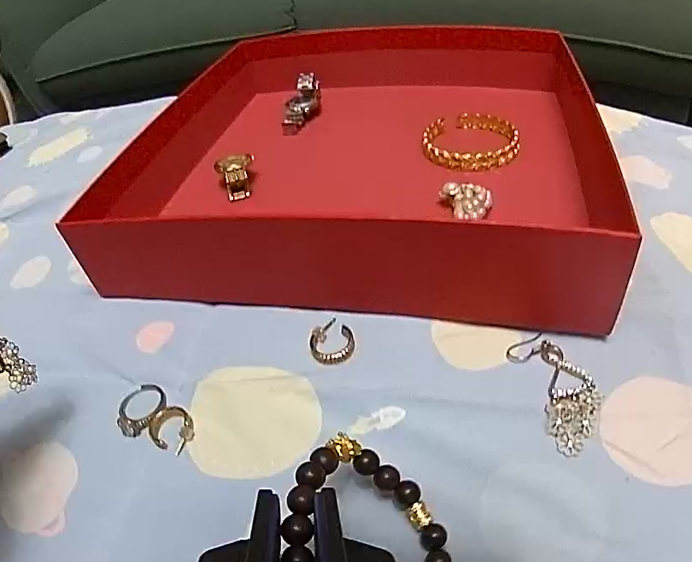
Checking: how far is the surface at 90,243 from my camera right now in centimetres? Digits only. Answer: 21.7
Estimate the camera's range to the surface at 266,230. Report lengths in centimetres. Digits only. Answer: 19.1
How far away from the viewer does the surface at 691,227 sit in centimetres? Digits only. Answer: 23.0
